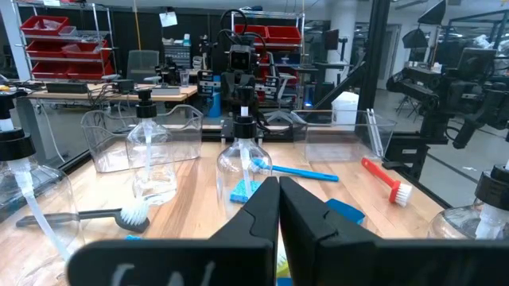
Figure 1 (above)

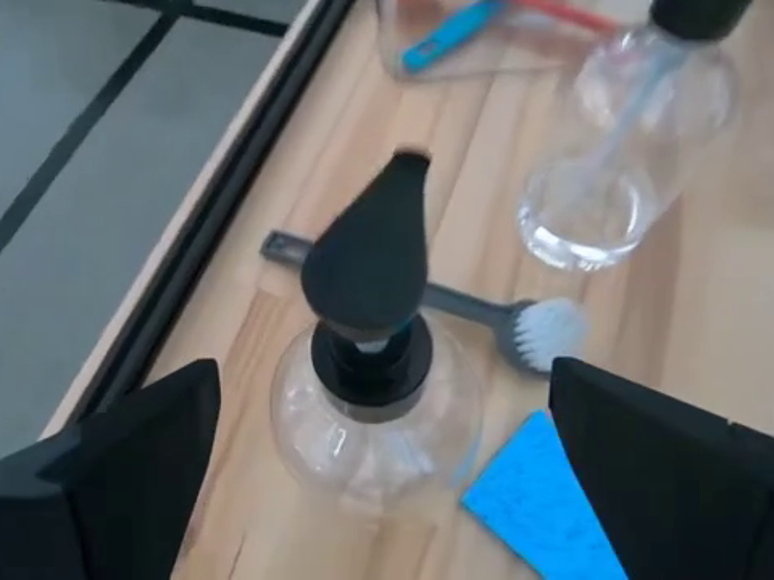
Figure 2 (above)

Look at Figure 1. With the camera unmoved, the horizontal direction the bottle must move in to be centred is right.
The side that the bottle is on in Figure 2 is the right.
